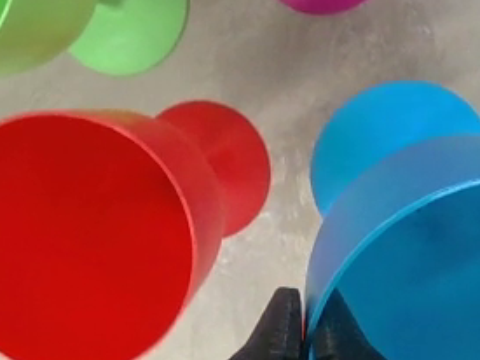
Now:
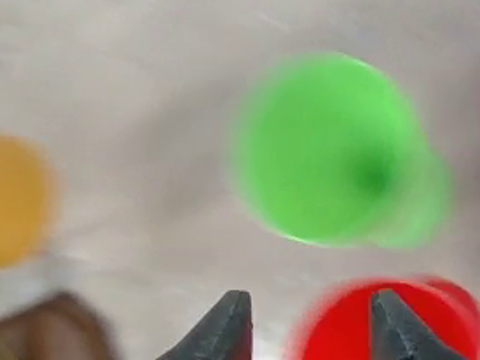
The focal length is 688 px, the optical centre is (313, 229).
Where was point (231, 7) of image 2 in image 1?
out of view
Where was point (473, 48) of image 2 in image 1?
out of view
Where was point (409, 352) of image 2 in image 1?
on the gripper
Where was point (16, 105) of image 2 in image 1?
out of view
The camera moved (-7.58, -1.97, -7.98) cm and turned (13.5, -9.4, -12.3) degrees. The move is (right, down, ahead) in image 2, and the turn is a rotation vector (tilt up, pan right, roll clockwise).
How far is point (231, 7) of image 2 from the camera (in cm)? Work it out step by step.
In image 1: out of view, so can't triangulate
Depth by eye ≈ 50.8 cm
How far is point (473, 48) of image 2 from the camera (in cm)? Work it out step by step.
In image 1: out of view, so can't triangulate
Depth by eye ≈ 45.4 cm
